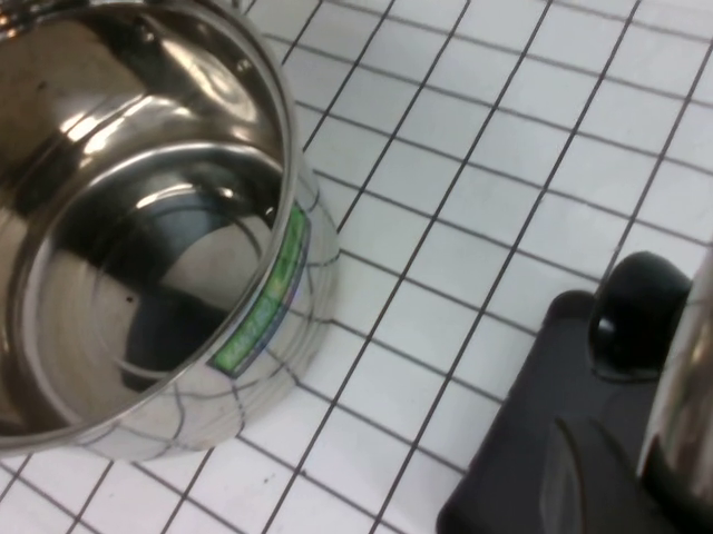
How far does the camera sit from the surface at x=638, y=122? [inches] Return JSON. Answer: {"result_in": 14.9}
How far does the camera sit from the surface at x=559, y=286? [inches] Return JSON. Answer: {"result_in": 14.0}
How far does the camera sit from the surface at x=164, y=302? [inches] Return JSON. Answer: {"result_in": 15.8}
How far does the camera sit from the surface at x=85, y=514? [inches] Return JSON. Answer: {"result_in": 14.6}
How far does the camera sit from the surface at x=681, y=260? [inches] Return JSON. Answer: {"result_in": 13.7}
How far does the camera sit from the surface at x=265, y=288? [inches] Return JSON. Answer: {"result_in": 10.3}
